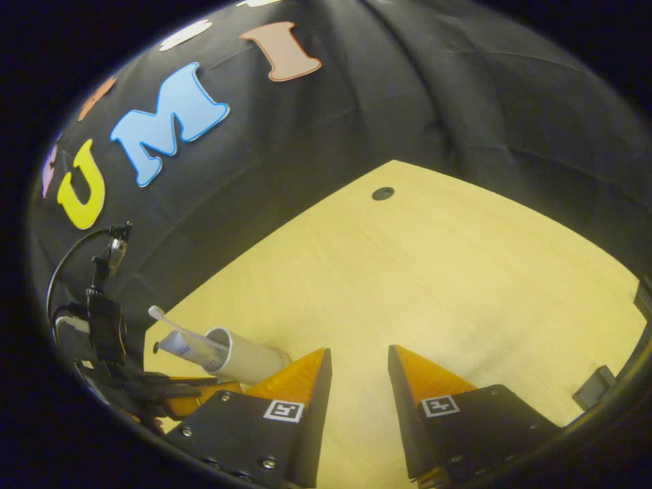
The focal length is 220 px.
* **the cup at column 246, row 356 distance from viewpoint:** 21.0 cm
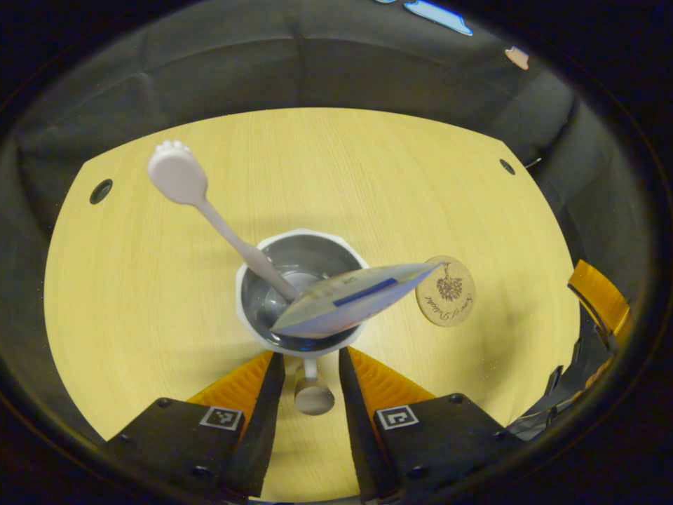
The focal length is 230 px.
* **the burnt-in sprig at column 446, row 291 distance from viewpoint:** 23.7 cm
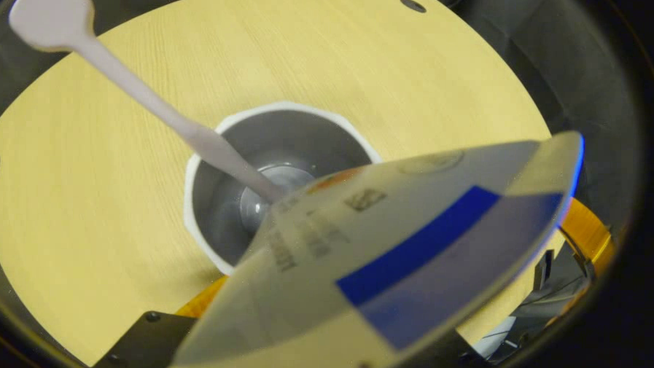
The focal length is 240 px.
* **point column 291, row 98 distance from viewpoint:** 29.0 cm
